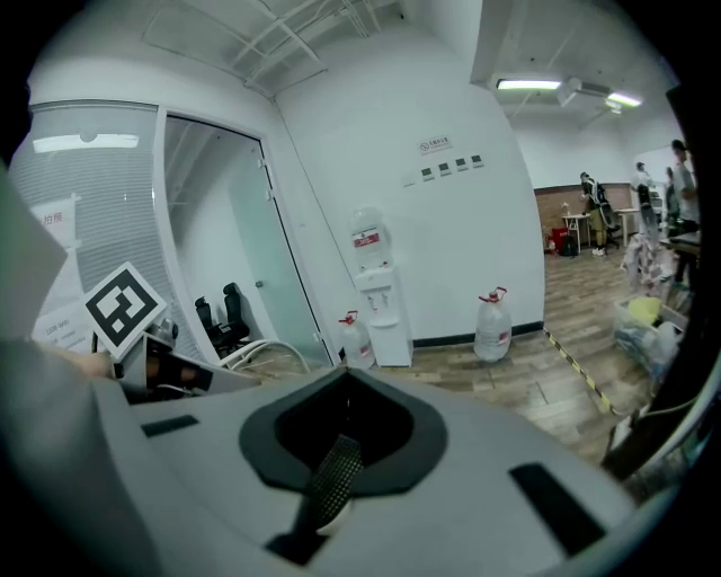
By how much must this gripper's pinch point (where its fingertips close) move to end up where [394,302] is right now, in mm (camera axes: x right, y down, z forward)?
(283, 48, 1060)

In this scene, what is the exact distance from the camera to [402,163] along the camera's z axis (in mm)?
1075

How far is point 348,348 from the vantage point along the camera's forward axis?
54.06 inches

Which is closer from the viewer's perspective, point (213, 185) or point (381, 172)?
point (381, 172)

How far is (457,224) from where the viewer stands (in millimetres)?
1074

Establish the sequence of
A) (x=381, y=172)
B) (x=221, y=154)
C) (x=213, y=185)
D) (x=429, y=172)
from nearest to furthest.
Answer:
(x=429, y=172) → (x=381, y=172) → (x=221, y=154) → (x=213, y=185)

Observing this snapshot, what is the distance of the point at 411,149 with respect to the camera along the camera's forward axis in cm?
101.2

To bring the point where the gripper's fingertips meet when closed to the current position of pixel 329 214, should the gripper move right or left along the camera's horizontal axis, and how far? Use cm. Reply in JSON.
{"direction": "left", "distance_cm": 21.4}

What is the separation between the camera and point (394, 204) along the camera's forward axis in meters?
1.194

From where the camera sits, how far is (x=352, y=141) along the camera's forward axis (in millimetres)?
1127

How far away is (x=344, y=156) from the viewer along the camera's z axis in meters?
1.188

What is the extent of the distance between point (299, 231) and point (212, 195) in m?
1.815

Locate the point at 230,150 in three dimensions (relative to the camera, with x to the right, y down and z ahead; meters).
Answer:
(-1.429, -1.579, 1.365)

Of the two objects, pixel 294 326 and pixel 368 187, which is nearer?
pixel 368 187

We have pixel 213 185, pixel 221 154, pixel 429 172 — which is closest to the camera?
pixel 429 172

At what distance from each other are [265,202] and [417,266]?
1392 mm

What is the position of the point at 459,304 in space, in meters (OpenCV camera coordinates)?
(0.827, 0.134, 1.232)

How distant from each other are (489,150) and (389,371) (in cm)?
184.1

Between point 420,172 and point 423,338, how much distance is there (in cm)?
135.0

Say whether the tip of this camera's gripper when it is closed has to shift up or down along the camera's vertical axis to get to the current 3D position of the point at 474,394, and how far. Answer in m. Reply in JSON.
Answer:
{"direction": "down", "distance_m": 0.605}

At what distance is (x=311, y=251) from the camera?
1.460 m

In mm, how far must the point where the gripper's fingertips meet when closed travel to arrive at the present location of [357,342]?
1267

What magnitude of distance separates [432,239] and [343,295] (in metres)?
0.902

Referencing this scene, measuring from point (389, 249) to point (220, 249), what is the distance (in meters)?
2.395

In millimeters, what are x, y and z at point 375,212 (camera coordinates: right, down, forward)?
(138, -511, 1090)

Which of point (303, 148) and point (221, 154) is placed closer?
point (303, 148)

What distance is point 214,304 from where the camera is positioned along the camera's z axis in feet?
8.799
